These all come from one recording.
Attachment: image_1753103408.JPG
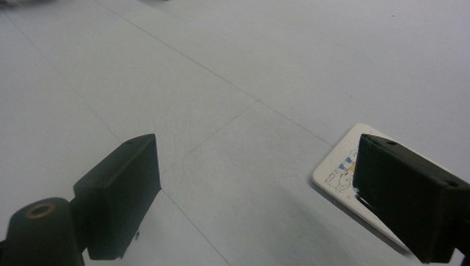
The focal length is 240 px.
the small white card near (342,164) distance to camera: 13.9 cm.
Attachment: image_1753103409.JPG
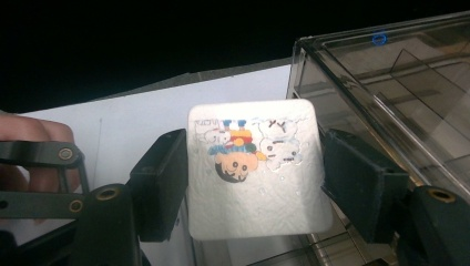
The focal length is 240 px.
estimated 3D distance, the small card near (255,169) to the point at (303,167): 1.8 cm.
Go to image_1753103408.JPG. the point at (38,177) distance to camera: 14.5 cm.
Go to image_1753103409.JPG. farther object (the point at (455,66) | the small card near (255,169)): The point at (455,66).
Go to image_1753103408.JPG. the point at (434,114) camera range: 16.8 cm.
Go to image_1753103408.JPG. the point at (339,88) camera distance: 18.7 cm.
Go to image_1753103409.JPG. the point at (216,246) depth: 15.8 cm.
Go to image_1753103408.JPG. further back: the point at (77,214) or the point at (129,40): The point at (129,40).
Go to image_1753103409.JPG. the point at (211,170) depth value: 8.8 cm.
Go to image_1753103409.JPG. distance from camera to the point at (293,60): 13.2 cm.
